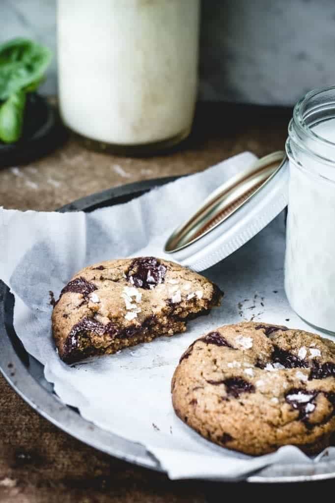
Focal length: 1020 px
I'd like the real length of the chocolate chip cookie at <127, 305>, please. Roughly is fine. Answer in a sentence.
=> The estimated length of the chocolate chip cookie at <127, 305> is 75 millimeters.
Distance, the mason jar lid at <232, 214> to the chocolate chip cookie at <127, 305>? Roughly is fine. Answer in a sentence.
=> The straight-line distance between the mason jar lid at <232, 214> and the chocolate chip cookie at <127, 305> is 62 millimeters.
How long does the mason jar lid at <232, 214> measure from end to end? Roughly is fine. Answer in a sentence.
=> The longest measurement of the mason jar lid at <232, 214> is around 67 millimeters.
Find the depth of the mason jar lid at <232, 214>. Roughly is fine. Answer in a sentence.
=> The z-distance from the camera to the mason jar lid at <232, 214> is 459 millimeters.
